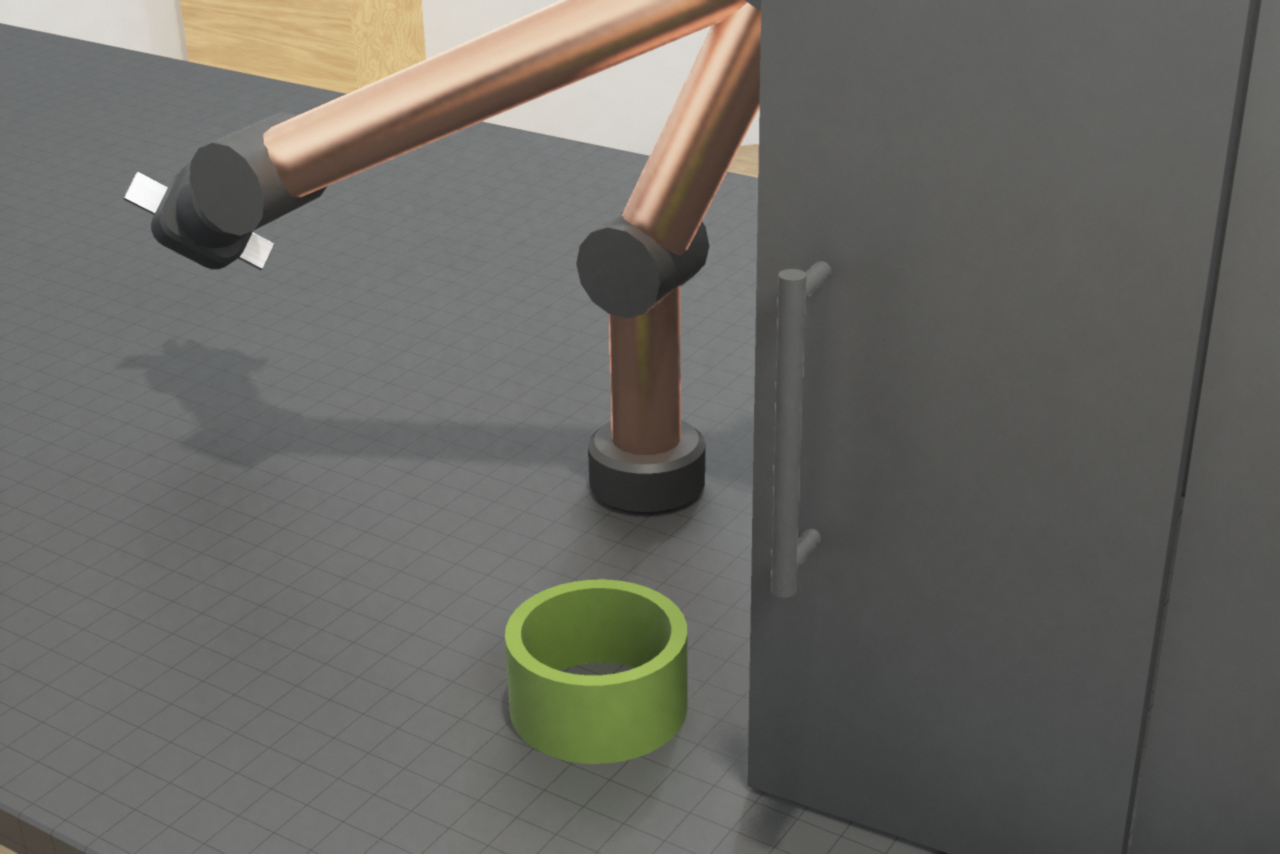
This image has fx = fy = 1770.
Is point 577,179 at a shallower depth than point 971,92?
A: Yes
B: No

B

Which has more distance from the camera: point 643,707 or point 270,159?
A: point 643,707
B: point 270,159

B

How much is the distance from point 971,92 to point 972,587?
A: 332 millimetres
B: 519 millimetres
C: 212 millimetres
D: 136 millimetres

C

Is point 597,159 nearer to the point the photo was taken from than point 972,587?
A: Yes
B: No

B

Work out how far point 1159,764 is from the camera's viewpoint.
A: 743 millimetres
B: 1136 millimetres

A

